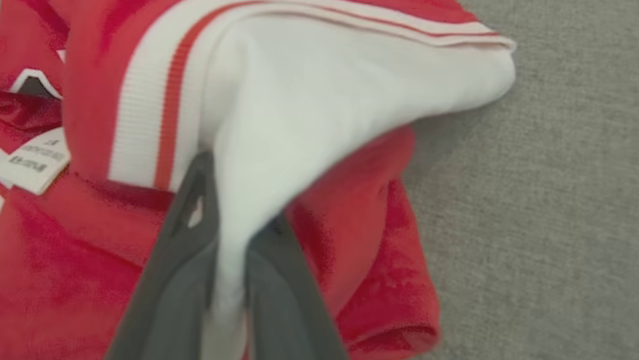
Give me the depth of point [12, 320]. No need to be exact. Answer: 4 inches
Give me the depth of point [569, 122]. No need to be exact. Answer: 7 inches
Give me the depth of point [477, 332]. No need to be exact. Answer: 5 inches
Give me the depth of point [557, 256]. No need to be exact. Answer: 6 inches
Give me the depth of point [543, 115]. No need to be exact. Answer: 7 inches
